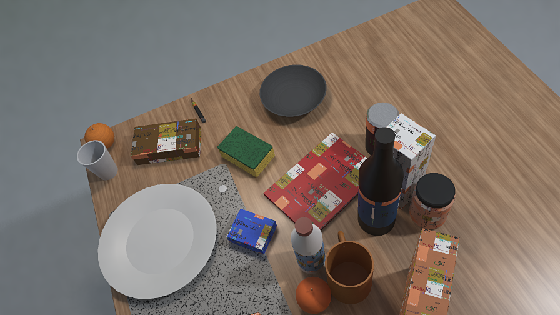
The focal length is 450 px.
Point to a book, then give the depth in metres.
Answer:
[319,182], 0.977 metres

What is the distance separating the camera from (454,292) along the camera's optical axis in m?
0.830

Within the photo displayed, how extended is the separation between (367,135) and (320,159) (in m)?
0.120

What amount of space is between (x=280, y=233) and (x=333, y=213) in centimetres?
11.8

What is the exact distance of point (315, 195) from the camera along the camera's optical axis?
0.962 m

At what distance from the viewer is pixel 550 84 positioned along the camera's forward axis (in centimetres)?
203.1

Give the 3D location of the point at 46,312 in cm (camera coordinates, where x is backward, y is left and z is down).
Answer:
(-178.4, 92.6, 61.4)

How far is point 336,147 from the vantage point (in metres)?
1.020

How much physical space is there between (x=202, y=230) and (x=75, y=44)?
7.021ft

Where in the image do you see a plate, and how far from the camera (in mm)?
[157, 241], 963 mm

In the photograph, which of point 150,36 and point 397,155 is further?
point 150,36

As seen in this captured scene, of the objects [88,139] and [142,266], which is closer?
[142,266]

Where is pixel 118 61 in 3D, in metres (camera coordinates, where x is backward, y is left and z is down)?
(-2.509, 0.902, -0.535)

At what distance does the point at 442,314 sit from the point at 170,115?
0.798 meters

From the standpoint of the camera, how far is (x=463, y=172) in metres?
0.956

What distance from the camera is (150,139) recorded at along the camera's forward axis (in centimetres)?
106.8

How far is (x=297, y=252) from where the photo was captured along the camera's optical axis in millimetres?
798

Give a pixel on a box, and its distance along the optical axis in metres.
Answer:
(252, 231), 0.918 metres

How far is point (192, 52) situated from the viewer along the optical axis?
8.087 feet

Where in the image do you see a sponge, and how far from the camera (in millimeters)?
(246, 151), 1012 millimeters

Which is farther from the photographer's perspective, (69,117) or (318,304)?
(69,117)
